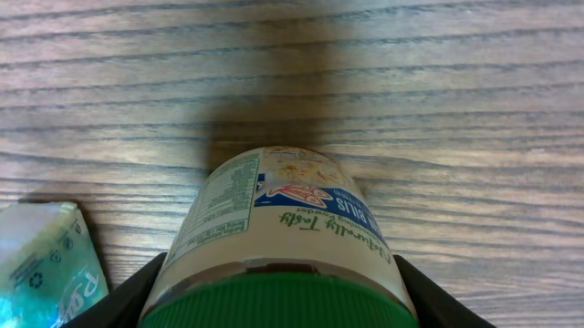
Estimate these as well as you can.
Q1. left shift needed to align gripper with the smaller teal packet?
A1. yep

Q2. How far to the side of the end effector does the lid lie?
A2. left by 1 mm

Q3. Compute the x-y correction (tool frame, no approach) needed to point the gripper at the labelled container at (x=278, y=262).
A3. left by 2 mm, up by 29 mm

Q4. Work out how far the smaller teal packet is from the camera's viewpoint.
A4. approx. 100 mm

